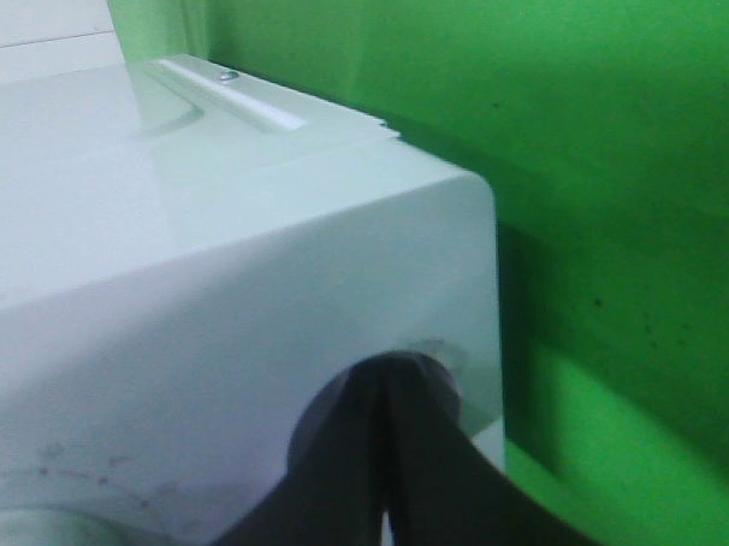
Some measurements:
The depth offset of pixel <545, 312> relative to pixel <41, 251> is 3 cm.
The depth offset of pixel <562, 485> relative to pixel <652, 153> is 5 cm.
The direct distance between pixel <562, 485> and pixel <545, 312> works out to 4 cm.
Measured from the camera, pixel <586, 321> is 12 cm away.
The distance between the lens and pixel <670, 488> is 11 cm.
From pixel <398, 380> to pixel <652, 153> it is 5 cm.
